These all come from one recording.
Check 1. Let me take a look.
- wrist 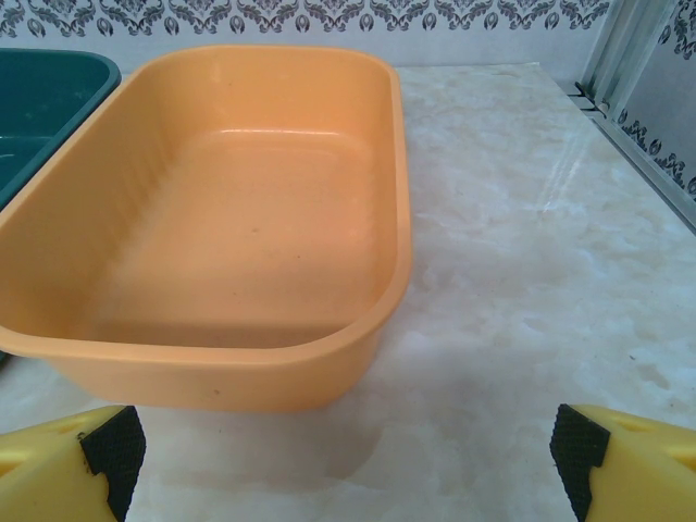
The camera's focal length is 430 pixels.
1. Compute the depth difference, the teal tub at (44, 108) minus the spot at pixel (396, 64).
-13.0 centimetres
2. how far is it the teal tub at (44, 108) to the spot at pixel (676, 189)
49.3 centimetres
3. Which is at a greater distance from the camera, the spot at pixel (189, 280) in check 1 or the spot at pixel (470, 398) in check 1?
the spot at pixel (189, 280) in check 1
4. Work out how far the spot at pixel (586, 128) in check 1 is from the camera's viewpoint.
35.1 centimetres
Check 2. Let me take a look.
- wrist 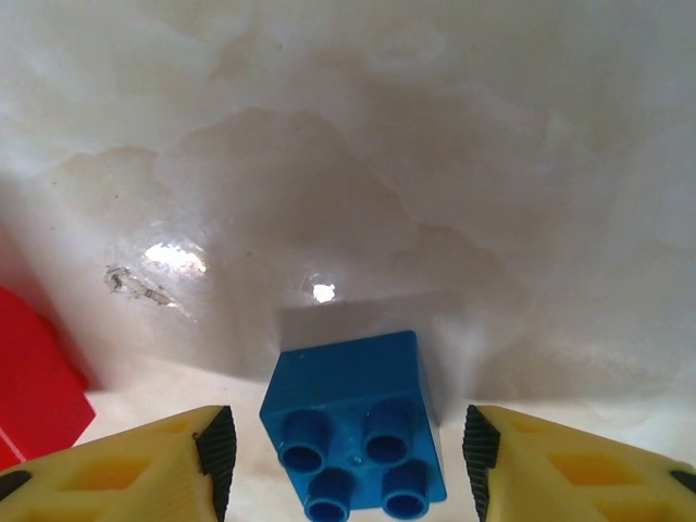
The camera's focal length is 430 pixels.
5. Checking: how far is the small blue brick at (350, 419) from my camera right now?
8.0 centimetres
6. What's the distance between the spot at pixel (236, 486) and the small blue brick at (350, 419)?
6.4 centimetres
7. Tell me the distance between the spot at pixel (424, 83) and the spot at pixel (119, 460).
8.0 centimetres
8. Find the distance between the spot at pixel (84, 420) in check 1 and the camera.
8.1 centimetres
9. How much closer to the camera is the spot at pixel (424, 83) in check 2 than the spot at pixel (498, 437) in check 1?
10.5 centimetres
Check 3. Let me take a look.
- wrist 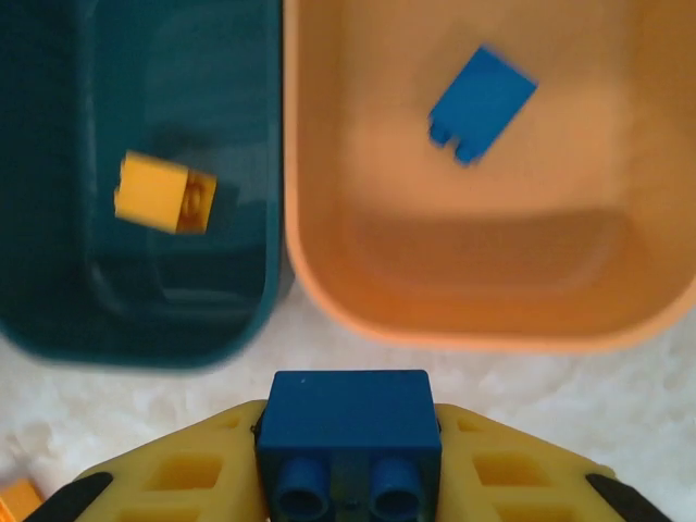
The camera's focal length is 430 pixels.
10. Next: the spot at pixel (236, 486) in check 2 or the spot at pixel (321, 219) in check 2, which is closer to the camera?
the spot at pixel (321, 219) in check 2
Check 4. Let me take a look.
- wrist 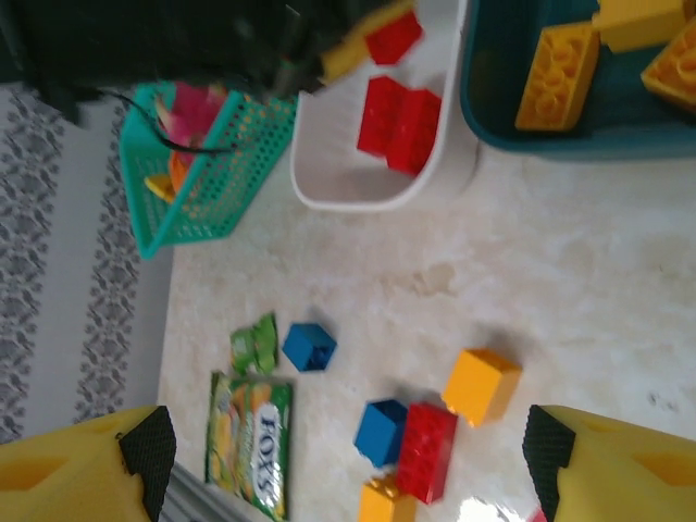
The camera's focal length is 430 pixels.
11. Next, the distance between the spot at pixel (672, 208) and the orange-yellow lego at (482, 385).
14.7 centimetres
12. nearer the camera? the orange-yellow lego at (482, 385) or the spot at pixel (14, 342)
the orange-yellow lego at (482, 385)
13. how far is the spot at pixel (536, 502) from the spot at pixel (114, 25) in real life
34.9 centimetres
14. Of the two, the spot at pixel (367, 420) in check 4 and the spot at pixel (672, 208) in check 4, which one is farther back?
the spot at pixel (367, 420) in check 4
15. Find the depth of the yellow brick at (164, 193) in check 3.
22.5 centimetres
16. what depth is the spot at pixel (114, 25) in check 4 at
18.8 centimetres
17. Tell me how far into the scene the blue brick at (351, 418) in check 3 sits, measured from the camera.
7.3 centimetres
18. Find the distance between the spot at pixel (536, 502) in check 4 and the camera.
26.7 centimetres
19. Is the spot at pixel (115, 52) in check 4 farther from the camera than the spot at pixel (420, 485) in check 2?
yes
